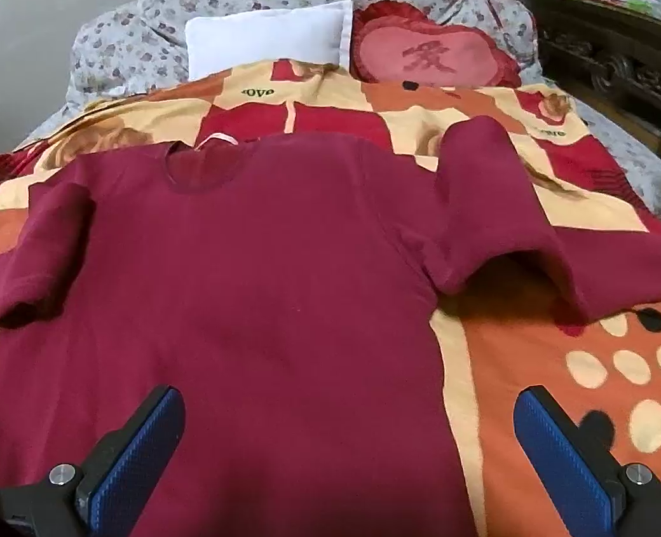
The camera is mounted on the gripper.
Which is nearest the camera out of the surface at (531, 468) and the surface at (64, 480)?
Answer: The surface at (64, 480) sits closer.
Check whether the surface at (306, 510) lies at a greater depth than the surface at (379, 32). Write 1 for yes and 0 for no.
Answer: 0
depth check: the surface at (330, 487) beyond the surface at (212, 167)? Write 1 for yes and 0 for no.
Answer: 0
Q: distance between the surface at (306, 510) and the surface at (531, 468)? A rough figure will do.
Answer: 134 millimeters or so.
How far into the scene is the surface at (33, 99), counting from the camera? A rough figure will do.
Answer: Roughly 1126 millimeters from the viewpoint.
